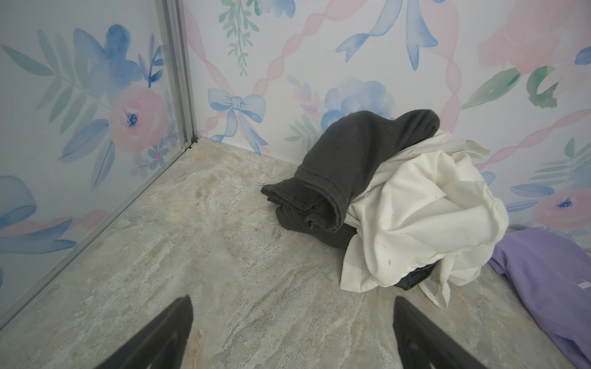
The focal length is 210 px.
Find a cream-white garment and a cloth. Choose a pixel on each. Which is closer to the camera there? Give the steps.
Cream-white garment: at (428, 214), depth ≈ 24.7 cm
Cloth: at (364, 139), depth ≈ 30.0 cm
Depths: 24.7 < 30.0
Answer: cream-white garment
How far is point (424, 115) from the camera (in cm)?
30.9
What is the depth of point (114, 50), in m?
0.33
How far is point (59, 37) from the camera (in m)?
0.26
